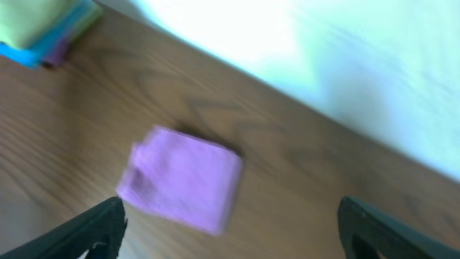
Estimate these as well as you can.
### How far in the gripper's pointing direction does the yellow-green cloth at (29, 16) lie beyond the fingertips? Report lengths in mm. Return JSON.
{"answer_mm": 310}

### What side-to-side motion aligns the claw with the yellow-green cloth at (29, 16)? Report lengths in mm. Return JSON. Count left as positive.
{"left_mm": 299}

